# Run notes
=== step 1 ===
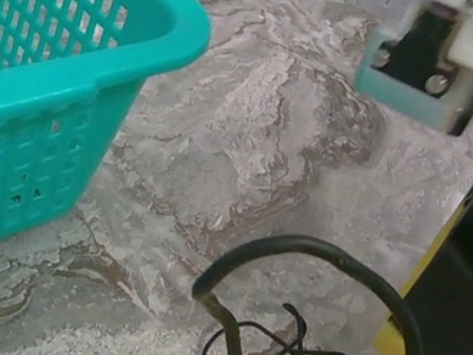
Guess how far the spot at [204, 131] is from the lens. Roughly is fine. ~33 centimeters.
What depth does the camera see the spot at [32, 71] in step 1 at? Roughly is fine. ~16 centimeters.
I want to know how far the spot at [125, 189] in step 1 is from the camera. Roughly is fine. ~28 centimeters.
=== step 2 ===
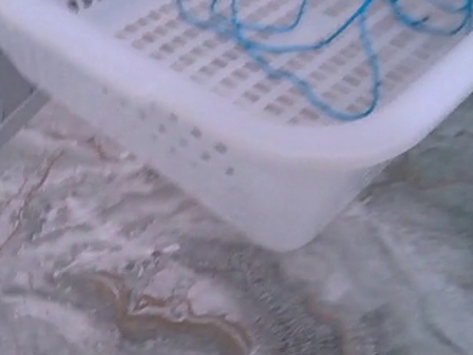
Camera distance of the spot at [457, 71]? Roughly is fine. ~16 centimeters.
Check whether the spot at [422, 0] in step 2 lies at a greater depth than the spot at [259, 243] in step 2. Yes.
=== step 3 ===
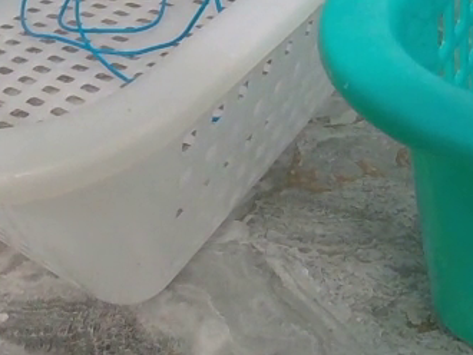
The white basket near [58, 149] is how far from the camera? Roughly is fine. ~8 centimeters.
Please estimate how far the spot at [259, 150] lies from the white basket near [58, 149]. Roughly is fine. ~12 centimeters.
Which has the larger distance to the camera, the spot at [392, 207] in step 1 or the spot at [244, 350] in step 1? The spot at [392, 207] in step 1.
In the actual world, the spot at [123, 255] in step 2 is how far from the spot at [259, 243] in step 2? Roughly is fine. ~6 centimeters.
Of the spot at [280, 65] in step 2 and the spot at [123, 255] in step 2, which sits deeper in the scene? The spot at [280, 65] in step 2.
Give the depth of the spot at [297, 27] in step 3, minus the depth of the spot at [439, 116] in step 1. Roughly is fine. -7 centimeters.
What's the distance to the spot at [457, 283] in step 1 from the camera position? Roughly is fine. ~17 centimeters.
